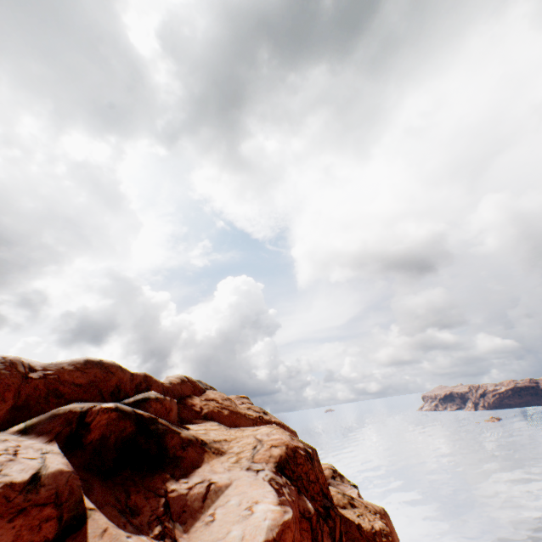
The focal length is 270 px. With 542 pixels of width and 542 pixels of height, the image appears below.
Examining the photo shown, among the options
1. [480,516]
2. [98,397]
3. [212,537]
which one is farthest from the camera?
[480,516]

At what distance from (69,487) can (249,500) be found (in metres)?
8.76

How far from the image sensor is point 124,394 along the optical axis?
23.9 metres

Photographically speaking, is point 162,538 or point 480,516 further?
point 480,516

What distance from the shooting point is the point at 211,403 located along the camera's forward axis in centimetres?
3236

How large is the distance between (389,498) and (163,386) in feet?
241

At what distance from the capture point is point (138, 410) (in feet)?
63.9

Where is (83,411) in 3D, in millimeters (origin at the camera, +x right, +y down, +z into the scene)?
(-11646, 8878, 16811)

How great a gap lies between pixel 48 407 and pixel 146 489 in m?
10.6

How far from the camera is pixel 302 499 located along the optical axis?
16942 mm

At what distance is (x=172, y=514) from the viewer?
1386 centimetres

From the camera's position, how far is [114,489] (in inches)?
559

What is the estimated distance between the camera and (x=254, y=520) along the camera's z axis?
13.3 meters

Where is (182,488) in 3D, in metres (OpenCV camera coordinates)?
(-5.10, 12.59, 15.50)

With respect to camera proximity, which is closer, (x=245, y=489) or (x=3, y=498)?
(x=3, y=498)

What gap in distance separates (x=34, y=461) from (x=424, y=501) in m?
83.4

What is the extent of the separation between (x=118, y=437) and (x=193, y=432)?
273 inches

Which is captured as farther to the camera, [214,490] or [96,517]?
[214,490]

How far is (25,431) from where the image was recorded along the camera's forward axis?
15.6 m

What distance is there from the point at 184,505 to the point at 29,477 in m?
7.53

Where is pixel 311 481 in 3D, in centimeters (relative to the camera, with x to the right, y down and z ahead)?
(281, 1486, 1888)

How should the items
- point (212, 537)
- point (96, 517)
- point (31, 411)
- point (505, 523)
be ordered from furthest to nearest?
point (505, 523) → point (31, 411) → point (212, 537) → point (96, 517)

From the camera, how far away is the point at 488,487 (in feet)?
216
